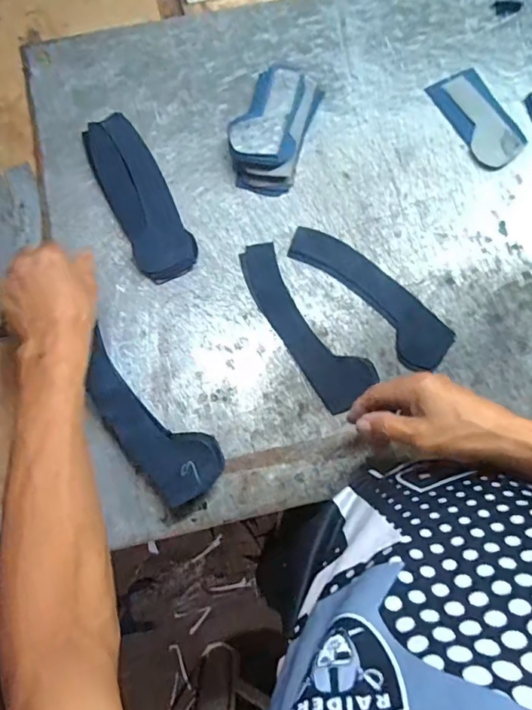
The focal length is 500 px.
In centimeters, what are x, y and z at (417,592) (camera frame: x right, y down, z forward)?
(8.7, 13.8, 28.7)

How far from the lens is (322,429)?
1.701 feet

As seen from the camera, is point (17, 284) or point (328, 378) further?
point (328, 378)

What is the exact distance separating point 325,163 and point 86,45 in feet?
1.133

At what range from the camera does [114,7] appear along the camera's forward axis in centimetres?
65.3

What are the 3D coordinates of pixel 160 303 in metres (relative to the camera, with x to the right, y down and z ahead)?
(-0.117, -0.058, 0.554)

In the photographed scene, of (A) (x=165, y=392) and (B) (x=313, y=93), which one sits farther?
(B) (x=313, y=93)

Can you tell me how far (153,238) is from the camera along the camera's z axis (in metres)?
0.558

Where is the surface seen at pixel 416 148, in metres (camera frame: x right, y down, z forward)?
(0.182, -0.250, 0.600)

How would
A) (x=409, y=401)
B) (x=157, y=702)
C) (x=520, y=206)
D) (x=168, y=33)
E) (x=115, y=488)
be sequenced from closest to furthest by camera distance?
1. (x=409, y=401)
2. (x=115, y=488)
3. (x=520, y=206)
4. (x=168, y=33)
5. (x=157, y=702)

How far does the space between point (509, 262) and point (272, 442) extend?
1.098 ft

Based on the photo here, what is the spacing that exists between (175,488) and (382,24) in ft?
2.062

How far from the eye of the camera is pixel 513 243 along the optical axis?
0.567 metres

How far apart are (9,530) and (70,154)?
1.474 ft

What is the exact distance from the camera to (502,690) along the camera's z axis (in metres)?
0.212

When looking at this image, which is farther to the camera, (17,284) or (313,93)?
(313,93)

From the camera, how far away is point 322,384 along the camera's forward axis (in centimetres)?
52.9

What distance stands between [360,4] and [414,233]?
333 millimetres

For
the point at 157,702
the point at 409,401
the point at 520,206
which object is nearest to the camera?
the point at 409,401

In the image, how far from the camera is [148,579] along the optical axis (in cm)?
131.5

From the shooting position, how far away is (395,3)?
652 mm

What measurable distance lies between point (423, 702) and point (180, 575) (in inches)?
47.59

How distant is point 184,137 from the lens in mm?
603
